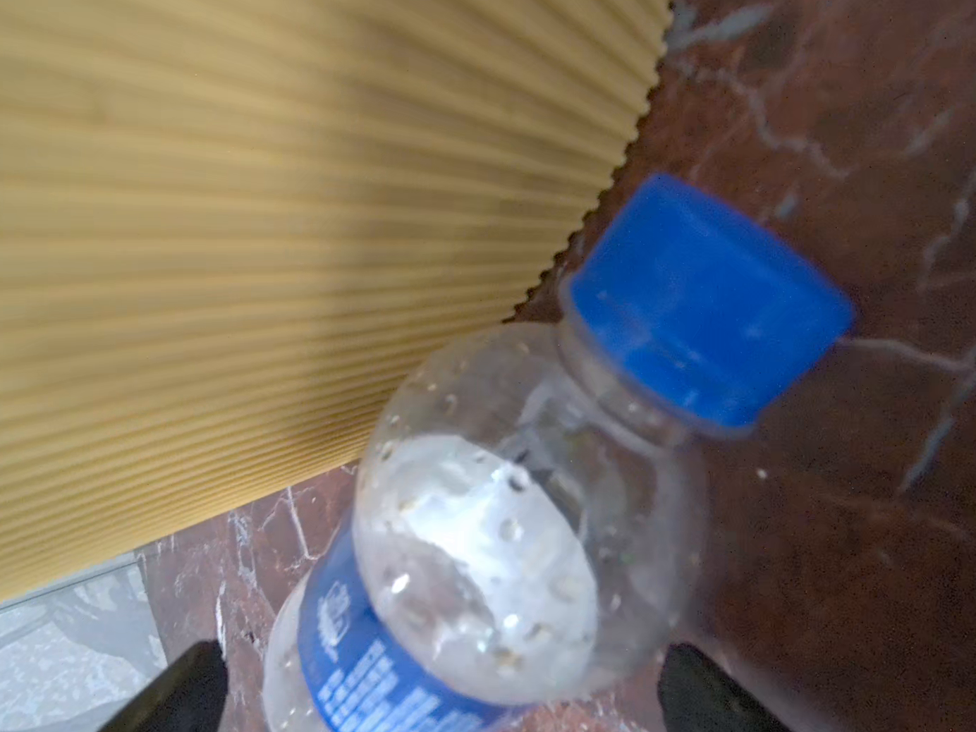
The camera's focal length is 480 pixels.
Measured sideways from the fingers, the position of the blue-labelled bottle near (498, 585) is 10 mm right.
